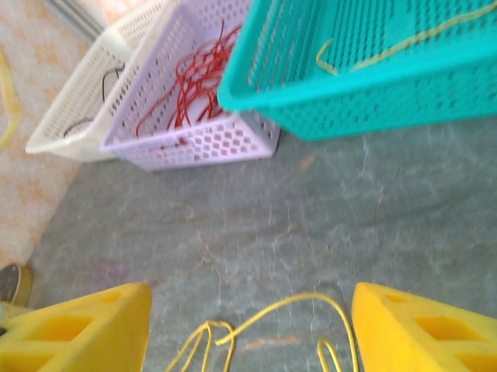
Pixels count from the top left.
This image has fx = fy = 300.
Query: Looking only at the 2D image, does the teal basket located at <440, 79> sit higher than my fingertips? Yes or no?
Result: Yes.
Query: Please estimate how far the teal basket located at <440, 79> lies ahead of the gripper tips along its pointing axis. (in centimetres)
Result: It's 14 cm.
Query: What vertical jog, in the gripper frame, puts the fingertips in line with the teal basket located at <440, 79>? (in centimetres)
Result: Move the gripper 5 cm up.
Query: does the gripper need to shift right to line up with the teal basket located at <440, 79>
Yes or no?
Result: Yes
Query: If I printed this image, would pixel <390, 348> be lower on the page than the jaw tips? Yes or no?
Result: Yes.
